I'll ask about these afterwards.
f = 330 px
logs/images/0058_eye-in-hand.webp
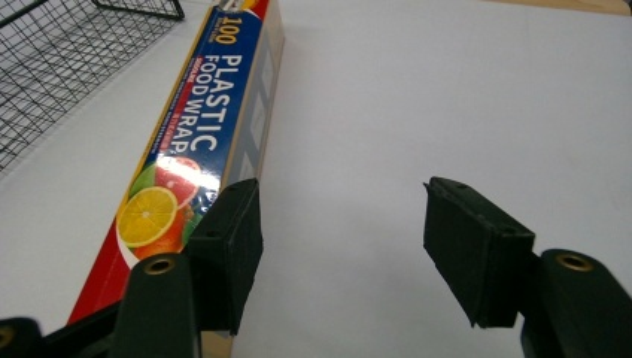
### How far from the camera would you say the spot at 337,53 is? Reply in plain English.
The spot at 337,53 lies at roughly 31.5 cm from the camera.

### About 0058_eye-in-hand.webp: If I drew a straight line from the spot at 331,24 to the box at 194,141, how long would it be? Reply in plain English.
In the real scene, the spot at 331,24 and the box at 194,141 are separated by 23.8 cm, point to point.

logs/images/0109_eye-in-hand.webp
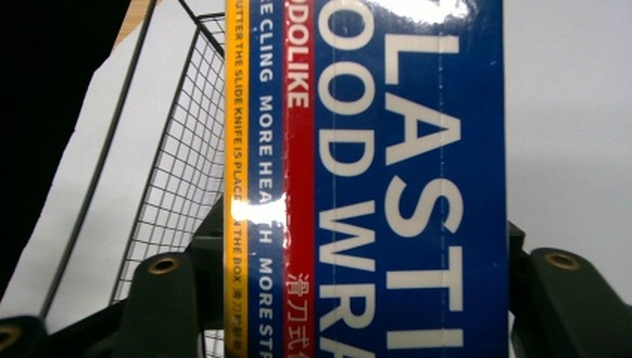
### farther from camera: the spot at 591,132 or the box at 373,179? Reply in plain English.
Comparing the spot at 591,132 with the box at 373,179, the object at greater depth is the spot at 591,132.

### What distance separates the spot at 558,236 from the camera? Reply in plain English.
The depth of the spot at 558,236 is 21.5 cm.

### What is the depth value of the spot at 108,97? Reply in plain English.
From where the picture was taken, the spot at 108,97 is about 37.8 cm away.

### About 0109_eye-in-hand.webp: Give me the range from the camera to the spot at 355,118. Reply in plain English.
Judging by eye, the spot at 355,118 is 5.6 cm from the camera.

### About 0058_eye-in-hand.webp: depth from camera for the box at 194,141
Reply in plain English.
Looking through the camera, the box at 194,141 is about 17.8 cm away.

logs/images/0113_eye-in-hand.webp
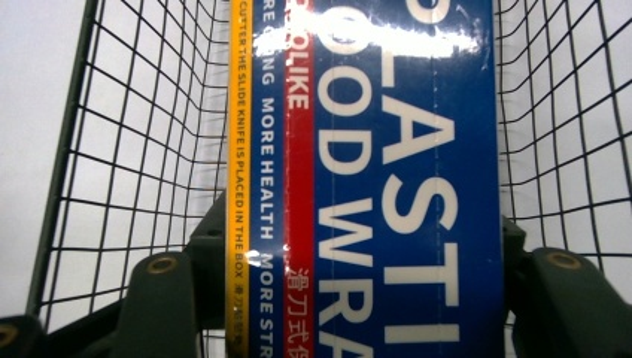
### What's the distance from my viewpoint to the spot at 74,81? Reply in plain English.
From where the picture was taken, the spot at 74,81 is about 8.9 cm away.

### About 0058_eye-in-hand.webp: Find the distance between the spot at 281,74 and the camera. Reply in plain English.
The distance between the lens and the spot at 281,74 is 30.2 cm.

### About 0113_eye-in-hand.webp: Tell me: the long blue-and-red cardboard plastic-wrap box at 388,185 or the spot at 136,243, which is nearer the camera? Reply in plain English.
Of the long blue-and-red cardboard plastic-wrap box at 388,185 and the spot at 136,243, the lower depth value goes to the long blue-and-red cardboard plastic-wrap box at 388,185.

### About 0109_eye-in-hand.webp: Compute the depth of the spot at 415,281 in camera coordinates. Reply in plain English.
Judging by eye, the spot at 415,281 is 5.7 cm from the camera.

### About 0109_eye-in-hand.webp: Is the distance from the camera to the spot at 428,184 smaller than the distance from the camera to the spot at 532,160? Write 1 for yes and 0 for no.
1

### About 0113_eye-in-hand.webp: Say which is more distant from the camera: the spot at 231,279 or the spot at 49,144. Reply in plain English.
From the camera's viewpoint, the farther of the spot at 231,279 and the spot at 49,144 is the spot at 49,144.

